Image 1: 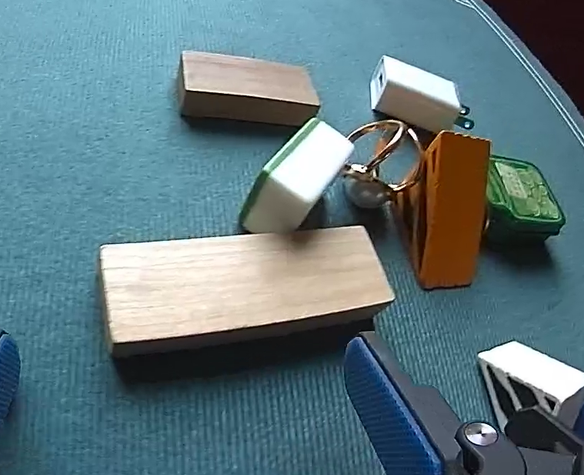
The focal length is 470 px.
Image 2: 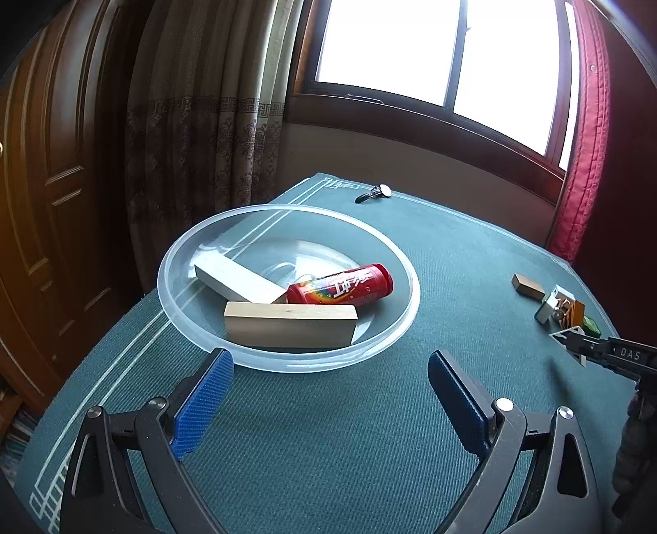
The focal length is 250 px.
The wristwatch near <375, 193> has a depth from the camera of 46.9 centimeters.
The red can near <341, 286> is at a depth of 19.5 centimeters.
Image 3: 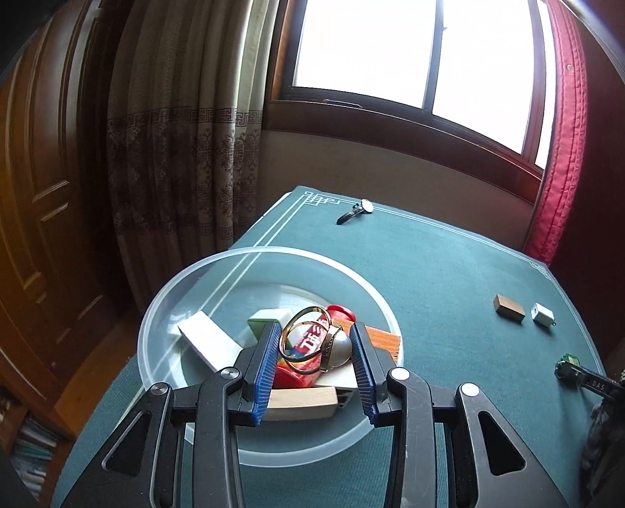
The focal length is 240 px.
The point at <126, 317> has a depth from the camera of 93.7 centimeters.
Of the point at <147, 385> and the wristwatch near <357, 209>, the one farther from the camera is the wristwatch near <357, 209>.
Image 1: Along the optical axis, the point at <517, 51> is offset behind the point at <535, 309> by 20.2 centimeters.
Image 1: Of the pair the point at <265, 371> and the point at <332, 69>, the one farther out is the point at <332, 69>.
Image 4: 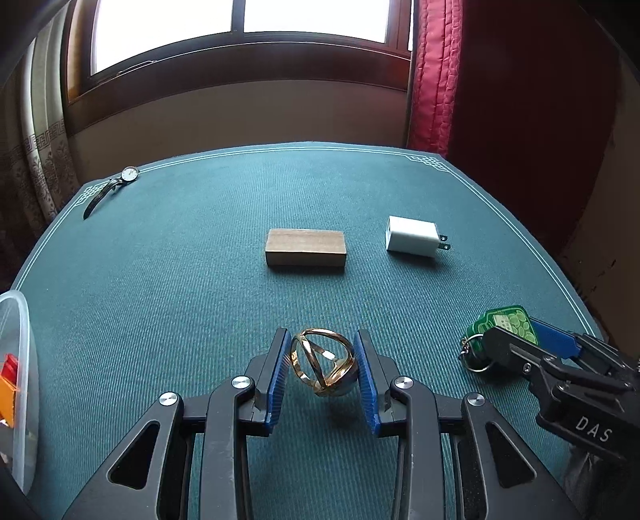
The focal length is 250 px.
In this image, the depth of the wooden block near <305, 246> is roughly 17.7 centimeters.
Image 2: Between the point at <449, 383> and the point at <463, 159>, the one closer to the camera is the point at <449, 383>.
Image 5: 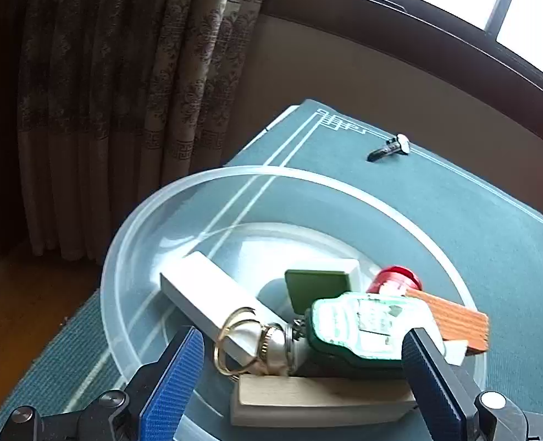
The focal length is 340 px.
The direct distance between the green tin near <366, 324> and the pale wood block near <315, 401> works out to 4.0 centimeters.
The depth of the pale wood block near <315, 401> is 12.4 centimeters.
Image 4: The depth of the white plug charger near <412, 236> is 18.8 centimeters.
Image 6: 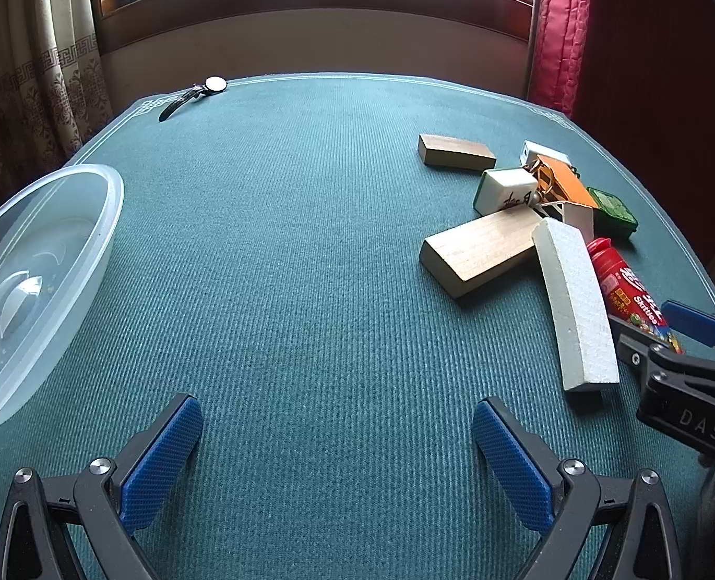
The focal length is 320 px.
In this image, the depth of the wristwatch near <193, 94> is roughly 31.3 centimeters.
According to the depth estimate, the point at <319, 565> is 7.4 centimeters from the camera.
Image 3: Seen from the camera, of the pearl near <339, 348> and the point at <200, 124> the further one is the point at <200, 124>.
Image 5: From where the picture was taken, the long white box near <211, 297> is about 17.1 centimeters away.
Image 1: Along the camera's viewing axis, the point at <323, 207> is 18.2 centimeters out.
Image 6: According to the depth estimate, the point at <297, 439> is 10.2 centimeters from the camera.
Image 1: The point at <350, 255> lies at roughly 15.5 centimeters from the camera.
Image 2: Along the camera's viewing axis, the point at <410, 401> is 15.1 centimeters out.
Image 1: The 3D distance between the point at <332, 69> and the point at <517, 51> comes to 27.2 centimeters.
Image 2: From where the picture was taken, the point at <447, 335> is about 20.6 centimeters away.
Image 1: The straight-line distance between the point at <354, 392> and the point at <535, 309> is 12.8 centimeters.
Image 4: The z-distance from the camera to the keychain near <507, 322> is 12.8 centimeters.
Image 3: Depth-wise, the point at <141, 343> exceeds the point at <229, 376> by 7.2 centimeters.
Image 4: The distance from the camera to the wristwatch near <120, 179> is 27.4 centimeters.
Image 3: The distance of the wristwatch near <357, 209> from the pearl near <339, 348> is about 37.7 centimeters.
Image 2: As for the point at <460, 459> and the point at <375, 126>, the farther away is the point at <375, 126>.
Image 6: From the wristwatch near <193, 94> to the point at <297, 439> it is 41.4 centimeters.
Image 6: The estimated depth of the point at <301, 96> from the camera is 32.0 centimeters.
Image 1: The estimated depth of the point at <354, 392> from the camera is 11.7 centimeters.
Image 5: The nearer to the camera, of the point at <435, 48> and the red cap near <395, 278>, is the red cap near <395, 278>.
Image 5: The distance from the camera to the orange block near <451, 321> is 16.8 centimeters.
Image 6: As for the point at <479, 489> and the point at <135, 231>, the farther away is the point at <135, 231>.
